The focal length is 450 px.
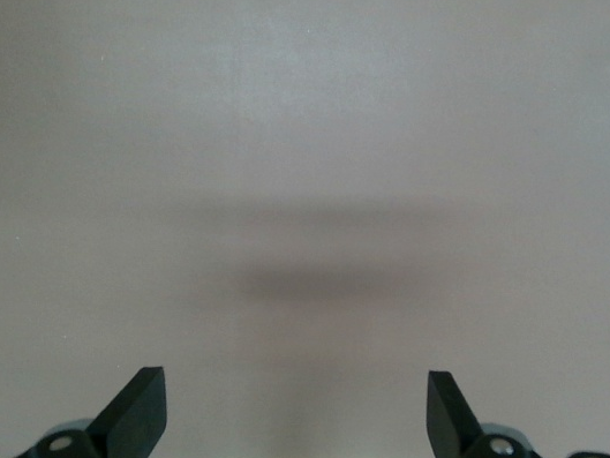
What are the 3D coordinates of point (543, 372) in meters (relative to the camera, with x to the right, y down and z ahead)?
(0.335, 0.201, 0.609)

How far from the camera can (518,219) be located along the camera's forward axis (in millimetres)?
563

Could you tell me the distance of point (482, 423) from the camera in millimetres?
624

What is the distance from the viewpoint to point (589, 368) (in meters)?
0.607

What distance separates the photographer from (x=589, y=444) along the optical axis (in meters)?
0.633

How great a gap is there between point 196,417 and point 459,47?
1.933 ft

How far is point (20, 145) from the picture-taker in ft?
1.794

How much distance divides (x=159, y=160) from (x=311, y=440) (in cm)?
43.0

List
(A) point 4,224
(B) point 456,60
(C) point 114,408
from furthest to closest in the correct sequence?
1. (A) point 4,224
2. (B) point 456,60
3. (C) point 114,408

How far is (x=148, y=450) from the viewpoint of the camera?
0.464ft

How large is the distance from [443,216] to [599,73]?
0.852 ft

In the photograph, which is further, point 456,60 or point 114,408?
point 456,60

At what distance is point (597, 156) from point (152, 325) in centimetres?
61.5

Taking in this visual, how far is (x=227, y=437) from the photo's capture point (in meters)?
0.630

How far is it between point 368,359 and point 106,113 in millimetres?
454

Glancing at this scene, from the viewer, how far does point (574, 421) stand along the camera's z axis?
62.5 centimetres

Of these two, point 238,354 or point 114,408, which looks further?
point 238,354

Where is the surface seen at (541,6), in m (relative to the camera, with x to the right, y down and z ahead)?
(0.282, -0.266, 0.507)

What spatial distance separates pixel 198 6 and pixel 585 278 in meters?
0.599

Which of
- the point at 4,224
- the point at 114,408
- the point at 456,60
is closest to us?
the point at 114,408

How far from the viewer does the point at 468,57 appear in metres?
0.521

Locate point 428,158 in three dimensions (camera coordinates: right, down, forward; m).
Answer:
(0.154, -0.088, 0.547)

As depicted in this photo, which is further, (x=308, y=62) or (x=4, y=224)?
(x=4, y=224)
